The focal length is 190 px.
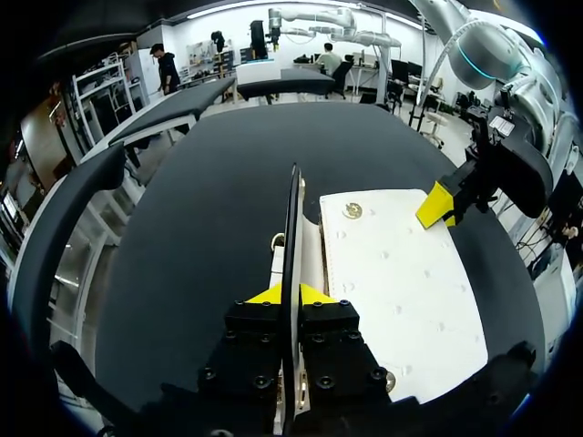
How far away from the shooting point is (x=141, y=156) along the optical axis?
7.465 feet

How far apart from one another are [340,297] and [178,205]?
0.924ft

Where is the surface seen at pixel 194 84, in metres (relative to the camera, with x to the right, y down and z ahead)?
(-2.534, -3.472, 3.695)

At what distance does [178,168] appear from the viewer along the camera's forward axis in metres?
0.364

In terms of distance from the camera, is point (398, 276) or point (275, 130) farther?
point (275, 130)

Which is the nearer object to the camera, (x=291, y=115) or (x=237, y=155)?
(x=237, y=155)

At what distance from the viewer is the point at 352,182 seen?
0.976 ft

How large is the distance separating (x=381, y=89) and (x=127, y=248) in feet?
7.879

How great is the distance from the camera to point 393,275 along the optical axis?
13.4 centimetres

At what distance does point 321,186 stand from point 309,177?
0.027 metres

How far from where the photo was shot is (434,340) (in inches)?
3.65

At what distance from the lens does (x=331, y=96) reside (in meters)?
3.757

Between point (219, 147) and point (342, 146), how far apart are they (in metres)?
0.279

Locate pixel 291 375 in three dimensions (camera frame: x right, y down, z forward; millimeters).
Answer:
(0, 78, 71)

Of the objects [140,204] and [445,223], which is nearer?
[445,223]

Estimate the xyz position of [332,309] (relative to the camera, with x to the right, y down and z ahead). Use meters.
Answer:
(0.019, 0.045, 0.083)

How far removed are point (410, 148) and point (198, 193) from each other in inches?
18.66

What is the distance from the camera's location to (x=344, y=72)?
310.4cm

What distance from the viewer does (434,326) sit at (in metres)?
0.100

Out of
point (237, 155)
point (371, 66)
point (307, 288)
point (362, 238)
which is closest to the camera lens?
point (307, 288)

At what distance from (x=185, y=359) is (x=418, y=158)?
20.90 inches

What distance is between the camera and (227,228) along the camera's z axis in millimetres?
246

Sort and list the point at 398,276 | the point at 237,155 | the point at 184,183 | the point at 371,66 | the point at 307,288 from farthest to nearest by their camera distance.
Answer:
1. the point at 371,66
2. the point at 237,155
3. the point at 184,183
4. the point at 398,276
5. the point at 307,288
